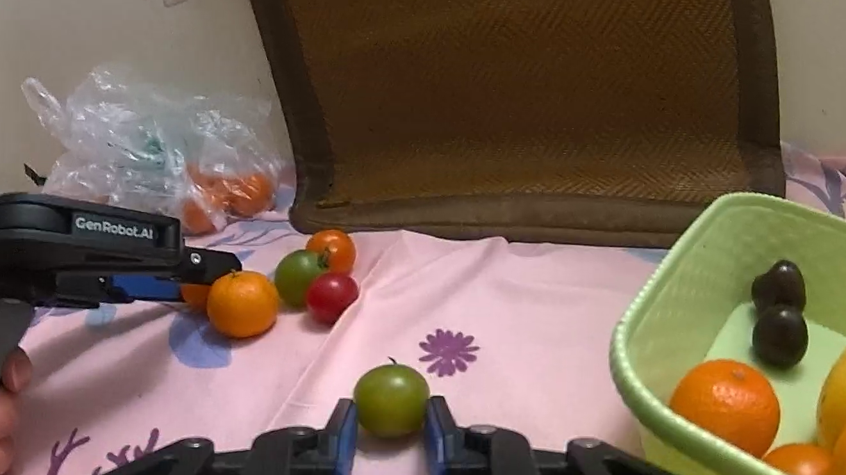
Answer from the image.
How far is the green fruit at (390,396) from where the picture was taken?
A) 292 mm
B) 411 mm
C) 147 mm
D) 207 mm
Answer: C
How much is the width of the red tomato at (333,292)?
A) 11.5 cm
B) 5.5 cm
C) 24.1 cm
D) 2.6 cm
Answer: D
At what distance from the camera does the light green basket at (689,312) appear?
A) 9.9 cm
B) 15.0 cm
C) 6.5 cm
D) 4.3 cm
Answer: B
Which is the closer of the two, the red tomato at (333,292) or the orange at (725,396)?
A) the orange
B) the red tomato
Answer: A
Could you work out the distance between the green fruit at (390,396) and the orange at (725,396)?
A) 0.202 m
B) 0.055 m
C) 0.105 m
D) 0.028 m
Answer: C
